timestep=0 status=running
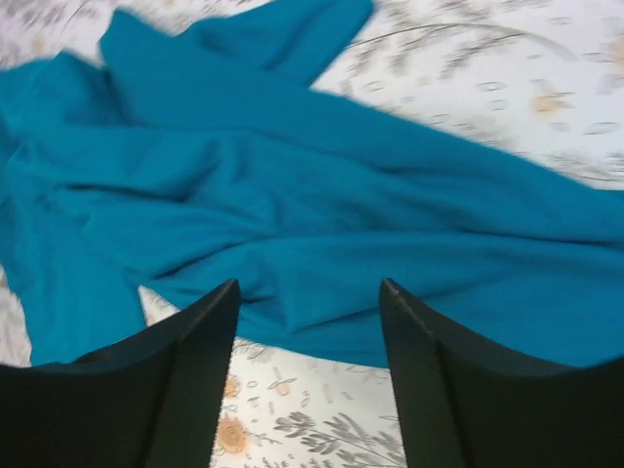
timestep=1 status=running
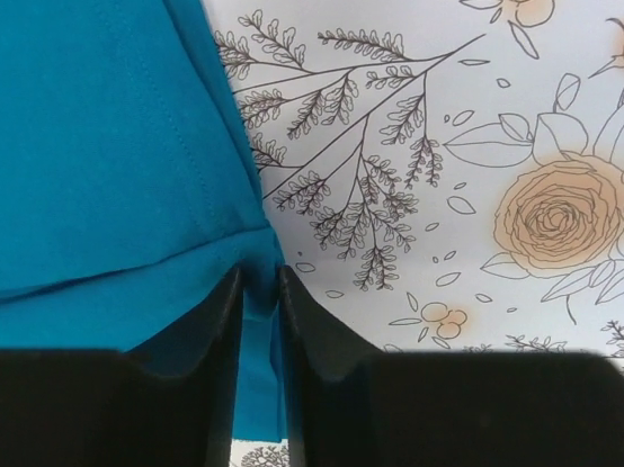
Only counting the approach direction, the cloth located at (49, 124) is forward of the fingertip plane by 3.8 cm.
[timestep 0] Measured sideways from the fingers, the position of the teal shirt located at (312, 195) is 0.1 cm right.
